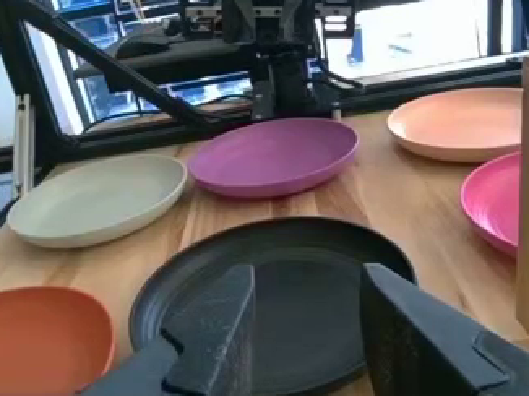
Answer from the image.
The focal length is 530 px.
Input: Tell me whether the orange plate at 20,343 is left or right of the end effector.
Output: For the orange plate at 20,343, it's left.
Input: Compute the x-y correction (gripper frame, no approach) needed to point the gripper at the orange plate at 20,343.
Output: Go 188 mm to the left and 181 mm down.
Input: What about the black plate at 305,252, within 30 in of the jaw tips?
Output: yes
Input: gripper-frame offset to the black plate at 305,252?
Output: In the tool frame, the offset from the fingertips to the black plate at 305,252 is 26 mm to the right, 137 mm down and 289 mm forward.
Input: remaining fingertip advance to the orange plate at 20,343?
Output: 226 mm along the approach axis.
